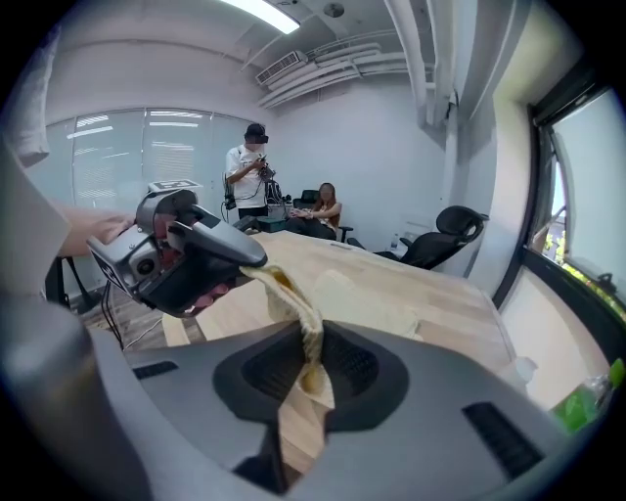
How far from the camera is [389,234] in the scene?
5.959 ft

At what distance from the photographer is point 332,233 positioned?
1.533 meters

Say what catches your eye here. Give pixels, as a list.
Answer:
- cloth [298, 304]

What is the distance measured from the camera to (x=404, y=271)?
20.01 inches

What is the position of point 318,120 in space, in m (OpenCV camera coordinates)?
(0.103, -2.114, 1.979)

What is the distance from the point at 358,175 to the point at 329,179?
475mm

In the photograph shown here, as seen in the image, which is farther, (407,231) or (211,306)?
(407,231)

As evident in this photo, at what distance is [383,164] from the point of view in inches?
64.44

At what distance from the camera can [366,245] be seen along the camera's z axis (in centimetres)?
205.6

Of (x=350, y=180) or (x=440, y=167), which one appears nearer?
(x=440, y=167)

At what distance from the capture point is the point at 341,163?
1963 millimetres

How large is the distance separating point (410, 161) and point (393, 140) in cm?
35.6

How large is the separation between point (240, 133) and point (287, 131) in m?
0.884

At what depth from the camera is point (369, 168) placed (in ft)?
5.774

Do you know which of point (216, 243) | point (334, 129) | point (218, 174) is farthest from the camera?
point (218, 174)

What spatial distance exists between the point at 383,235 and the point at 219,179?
279.7 cm

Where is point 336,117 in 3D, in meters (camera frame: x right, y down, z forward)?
(0.380, -2.003, 1.797)

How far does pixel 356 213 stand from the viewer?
2.031m
